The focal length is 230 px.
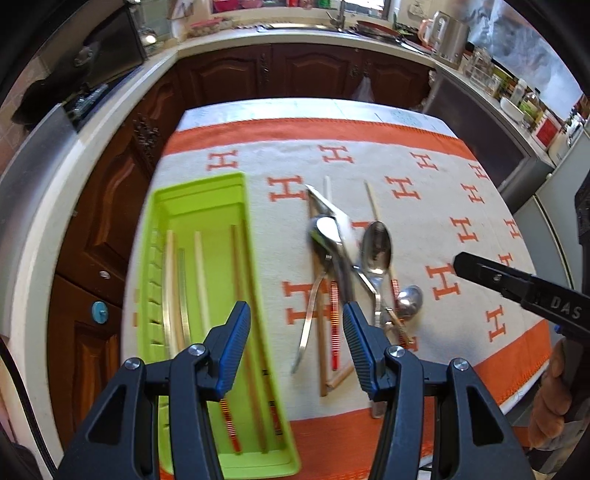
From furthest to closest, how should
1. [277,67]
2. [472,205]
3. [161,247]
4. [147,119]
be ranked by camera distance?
[277,67] > [147,119] > [472,205] > [161,247]

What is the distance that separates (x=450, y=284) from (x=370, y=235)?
0.436ft

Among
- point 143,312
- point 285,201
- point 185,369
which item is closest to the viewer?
point 185,369

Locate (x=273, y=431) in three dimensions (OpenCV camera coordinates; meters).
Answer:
(-0.019, 0.169, 0.162)

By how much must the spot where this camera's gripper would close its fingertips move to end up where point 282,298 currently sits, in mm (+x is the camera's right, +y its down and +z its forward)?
(-11, 14, 96)

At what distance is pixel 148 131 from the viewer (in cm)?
44.9

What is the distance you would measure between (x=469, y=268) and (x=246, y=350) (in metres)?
0.20

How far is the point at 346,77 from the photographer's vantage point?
72.3cm

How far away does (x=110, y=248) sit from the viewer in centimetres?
32.1

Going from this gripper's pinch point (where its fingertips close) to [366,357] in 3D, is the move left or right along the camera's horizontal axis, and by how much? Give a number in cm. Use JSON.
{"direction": "right", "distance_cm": 2.9}

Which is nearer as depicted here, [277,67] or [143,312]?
[143,312]

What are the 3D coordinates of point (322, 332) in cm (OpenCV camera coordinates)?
(2.8, 8.0, 21.2)

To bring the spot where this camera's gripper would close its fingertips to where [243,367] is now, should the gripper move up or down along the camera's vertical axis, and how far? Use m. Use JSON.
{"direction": "down", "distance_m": 0.076}

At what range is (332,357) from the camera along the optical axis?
7.88 inches

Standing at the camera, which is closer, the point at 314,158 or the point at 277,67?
the point at 314,158

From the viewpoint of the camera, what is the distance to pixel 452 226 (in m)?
0.28

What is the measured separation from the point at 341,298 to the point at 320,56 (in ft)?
2.94

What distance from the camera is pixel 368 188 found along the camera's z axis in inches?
11.90

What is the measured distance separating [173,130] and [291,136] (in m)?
0.53

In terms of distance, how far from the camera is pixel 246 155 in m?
0.32

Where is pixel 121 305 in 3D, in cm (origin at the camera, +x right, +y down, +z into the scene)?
(-32.8, 10.4, 33.3)

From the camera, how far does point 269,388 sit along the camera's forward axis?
18.3 centimetres

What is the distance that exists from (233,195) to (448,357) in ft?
1.06

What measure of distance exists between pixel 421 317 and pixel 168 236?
311 mm

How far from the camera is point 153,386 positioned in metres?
0.06

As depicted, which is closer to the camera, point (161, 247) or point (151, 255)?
point (151, 255)

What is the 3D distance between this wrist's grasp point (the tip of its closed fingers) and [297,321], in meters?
0.09
